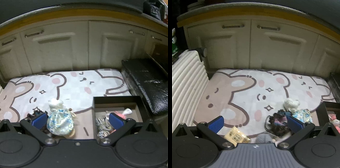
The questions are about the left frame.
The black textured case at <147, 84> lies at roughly 37.5 cm from the camera.
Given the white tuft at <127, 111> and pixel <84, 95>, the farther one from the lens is pixel <84, 95>.
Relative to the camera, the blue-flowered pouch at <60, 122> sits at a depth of 27.6 cm.
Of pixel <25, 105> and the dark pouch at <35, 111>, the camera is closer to the dark pouch at <35, 111>.
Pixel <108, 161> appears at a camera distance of 3.8 cm.
